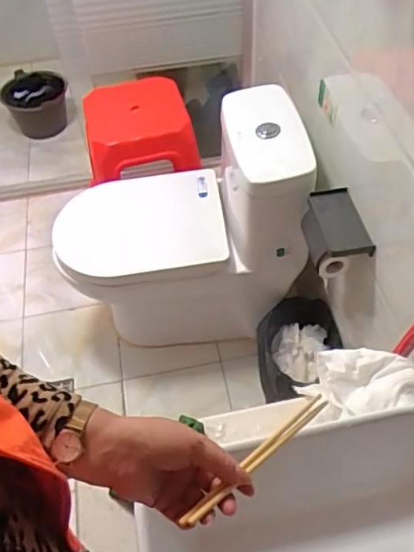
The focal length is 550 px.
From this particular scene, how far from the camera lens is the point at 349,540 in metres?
0.585

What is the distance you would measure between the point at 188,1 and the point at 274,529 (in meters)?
1.536

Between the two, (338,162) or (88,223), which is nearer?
(338,162)

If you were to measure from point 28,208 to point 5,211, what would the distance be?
0.081 meters

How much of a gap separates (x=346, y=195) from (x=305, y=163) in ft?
0.342

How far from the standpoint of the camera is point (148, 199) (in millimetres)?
1326

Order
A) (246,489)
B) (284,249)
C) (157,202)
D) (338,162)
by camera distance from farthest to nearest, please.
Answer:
1. (157,202)
2. (284,249)
3. (338,162)
4. (246,489)

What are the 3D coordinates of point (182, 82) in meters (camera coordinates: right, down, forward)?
(-0.086, -0.684, 1.975)

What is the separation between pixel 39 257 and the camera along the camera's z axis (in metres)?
1.617

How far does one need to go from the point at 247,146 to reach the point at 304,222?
20.6cm

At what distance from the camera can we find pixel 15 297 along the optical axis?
158.1 centimetres

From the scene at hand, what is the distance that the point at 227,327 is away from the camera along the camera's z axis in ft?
4.607

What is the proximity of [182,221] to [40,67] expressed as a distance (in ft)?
3.489

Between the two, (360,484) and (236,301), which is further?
(236,301)

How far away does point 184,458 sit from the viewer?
0.442 m

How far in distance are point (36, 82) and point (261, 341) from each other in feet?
4.062

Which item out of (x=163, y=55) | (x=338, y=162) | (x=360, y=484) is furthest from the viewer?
(x=163, y=55)

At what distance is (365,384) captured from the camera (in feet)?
2.118

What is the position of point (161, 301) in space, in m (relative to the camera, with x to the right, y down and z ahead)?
(-0.104, 0.059, 1.275)

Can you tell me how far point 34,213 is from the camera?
169.0 cm

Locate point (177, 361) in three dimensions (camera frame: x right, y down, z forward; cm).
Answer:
(-7.8, 22.5, 145.7)

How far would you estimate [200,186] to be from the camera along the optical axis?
132.2 cm
